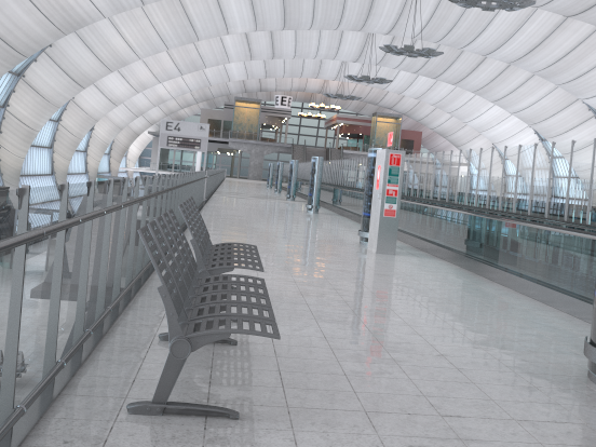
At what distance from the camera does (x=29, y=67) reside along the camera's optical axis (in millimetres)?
60828

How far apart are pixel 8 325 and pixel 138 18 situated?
58739 mm

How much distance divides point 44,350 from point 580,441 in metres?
2.82

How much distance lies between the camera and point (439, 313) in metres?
9.39

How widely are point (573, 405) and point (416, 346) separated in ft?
6.04

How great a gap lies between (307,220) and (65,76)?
134 ft

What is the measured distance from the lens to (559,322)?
31.2 feet

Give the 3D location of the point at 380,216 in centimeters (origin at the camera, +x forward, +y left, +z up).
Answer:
(1656, -143, 12)

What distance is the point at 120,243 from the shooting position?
808cm

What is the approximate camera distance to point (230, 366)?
20.0ft

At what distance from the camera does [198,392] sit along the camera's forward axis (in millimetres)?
5338

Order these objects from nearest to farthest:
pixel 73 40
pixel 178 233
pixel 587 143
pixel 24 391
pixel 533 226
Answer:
pixel 24 391
pixel 178 233
pixel 533 226
pixel 587 143
pixel 73 40

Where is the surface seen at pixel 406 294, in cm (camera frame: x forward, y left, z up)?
(1082, -123, -80)

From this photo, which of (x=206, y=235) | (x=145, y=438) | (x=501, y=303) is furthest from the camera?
(x=501, y=303)

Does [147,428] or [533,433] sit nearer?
[147,428]

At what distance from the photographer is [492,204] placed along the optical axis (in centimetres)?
1955

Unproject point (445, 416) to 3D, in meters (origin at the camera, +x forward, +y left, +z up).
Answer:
(5.23, -0.80, -1.05)

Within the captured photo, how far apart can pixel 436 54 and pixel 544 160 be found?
41.8 metres

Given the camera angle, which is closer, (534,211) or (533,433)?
(533,433)

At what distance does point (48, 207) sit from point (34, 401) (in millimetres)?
953

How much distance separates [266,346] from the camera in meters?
6.89

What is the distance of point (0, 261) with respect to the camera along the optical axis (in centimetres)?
396

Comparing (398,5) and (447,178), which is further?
(398,5)
